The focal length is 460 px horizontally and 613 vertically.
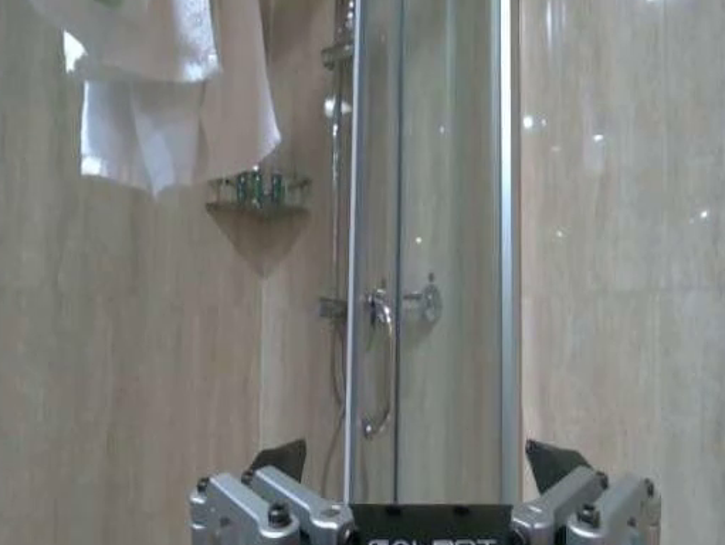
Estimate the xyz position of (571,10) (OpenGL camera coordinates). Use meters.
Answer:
(0.419, 0.393, -0.908)

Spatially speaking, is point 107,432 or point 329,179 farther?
point 329,179

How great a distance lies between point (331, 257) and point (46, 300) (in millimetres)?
683

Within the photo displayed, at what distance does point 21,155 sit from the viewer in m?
1.082

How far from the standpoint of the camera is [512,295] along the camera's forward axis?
92.8cm

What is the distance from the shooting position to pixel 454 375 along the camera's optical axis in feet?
3.431

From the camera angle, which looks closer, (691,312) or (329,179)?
(691,312)

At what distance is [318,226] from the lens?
4.552ft

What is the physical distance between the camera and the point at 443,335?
1.075 meters

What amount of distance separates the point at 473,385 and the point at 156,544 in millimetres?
917

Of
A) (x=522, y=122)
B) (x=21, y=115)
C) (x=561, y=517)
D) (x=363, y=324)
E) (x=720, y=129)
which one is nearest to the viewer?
(x=561, y=517)

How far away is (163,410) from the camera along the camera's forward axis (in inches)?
50.81

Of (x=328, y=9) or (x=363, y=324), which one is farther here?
(x=328, y=9)

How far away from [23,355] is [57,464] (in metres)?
0.204

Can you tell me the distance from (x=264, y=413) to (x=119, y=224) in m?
0.585

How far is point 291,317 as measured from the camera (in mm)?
1430

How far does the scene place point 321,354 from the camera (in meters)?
1.334

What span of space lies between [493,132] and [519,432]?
18.43 inches

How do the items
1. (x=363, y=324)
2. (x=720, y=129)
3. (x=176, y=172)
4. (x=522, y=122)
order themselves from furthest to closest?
(x=522, y=122) > (x=720, y=129) > (x=363, y=324) > (x=176, y=172)

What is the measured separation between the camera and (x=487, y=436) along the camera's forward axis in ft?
3.197

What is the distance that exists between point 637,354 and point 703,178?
25.3 centimetres

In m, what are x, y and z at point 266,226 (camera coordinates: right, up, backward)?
(-0.311, 0.113, -1.540)

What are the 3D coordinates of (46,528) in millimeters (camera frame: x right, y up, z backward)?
(-717, -438, -1072)
